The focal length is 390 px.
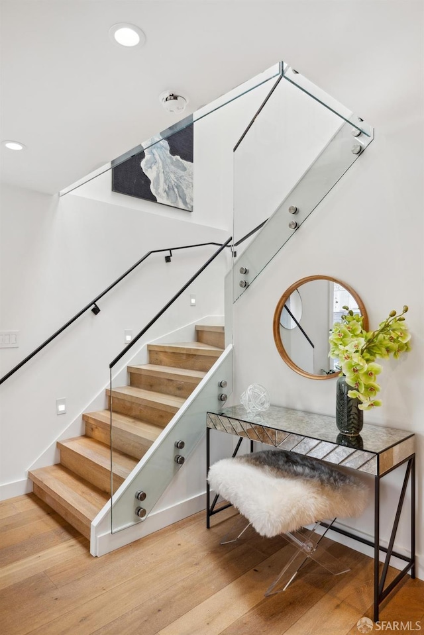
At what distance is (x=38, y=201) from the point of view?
3209 mm

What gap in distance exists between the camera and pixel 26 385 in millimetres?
3148

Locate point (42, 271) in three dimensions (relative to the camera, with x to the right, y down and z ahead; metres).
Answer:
(-1.41, -0.38, 3.25)

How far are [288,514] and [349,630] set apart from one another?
51cm

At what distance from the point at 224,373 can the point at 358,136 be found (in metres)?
1.78

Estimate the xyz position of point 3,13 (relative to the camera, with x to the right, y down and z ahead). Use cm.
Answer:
(-74, -109, 140)

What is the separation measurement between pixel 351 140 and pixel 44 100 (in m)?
1.72

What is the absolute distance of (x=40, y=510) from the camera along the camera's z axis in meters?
2.81

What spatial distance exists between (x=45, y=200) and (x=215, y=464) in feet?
8.18

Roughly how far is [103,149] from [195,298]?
1.19 m

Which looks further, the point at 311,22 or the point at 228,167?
the point at 228,167

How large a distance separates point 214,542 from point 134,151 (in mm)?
2479

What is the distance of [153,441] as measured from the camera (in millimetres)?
2516

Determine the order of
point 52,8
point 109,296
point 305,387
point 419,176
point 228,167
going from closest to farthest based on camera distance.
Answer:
point 52,8, point 419,176, point 305,387, point 109,296, point 228,167

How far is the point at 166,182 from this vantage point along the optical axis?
4227mm

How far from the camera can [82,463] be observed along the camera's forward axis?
2947 mm

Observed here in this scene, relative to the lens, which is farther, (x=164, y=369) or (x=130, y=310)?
(x=130, y=310)

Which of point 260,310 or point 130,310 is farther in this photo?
point 130,310

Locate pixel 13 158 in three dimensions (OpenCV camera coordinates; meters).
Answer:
(-1.31, -1.05, 2.59)

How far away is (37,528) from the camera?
2572 mm

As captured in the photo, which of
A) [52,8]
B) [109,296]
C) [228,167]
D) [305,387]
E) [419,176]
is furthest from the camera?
[228,167]

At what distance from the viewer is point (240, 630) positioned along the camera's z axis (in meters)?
1.70

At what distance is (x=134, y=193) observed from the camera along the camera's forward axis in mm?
3922
